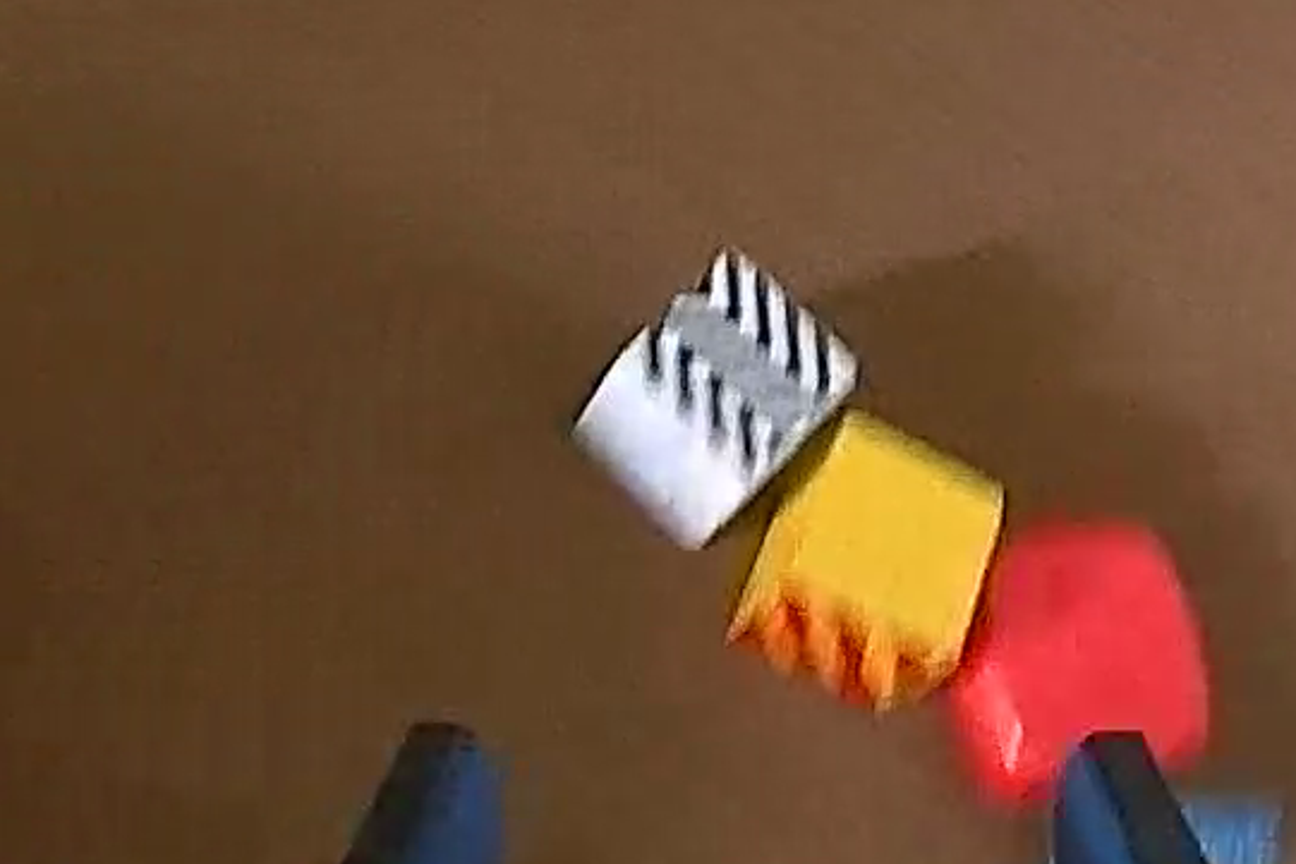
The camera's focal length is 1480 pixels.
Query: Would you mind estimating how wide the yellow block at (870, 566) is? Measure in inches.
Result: Approximately 1.4 inches.
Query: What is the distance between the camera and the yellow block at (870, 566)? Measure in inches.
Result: Around 8.8 inches.
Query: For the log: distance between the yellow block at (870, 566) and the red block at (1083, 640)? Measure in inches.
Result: The distance is about 1.8 inches.
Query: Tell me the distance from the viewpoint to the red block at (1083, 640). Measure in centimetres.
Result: That's 24.3 centimetres.
